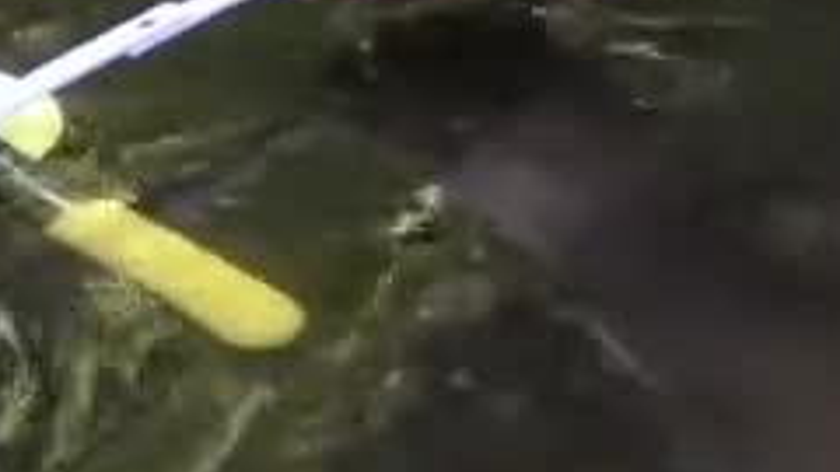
- depth to point x=246, y=379 (metres): 1.40
- the yellow handle grip distance from viewpoint (metres): 1.47
- sensor-to-point x=600, y=71 distance (metres): 1.63
- true distance the yellow handle grip near x=180, y=274 to point x=418, y=277 (metres): 0.10
- point x=418, y=277 depth (from camera) (metres): 1.47
- point x=572, y=337 depth estimate (metres): 1.42
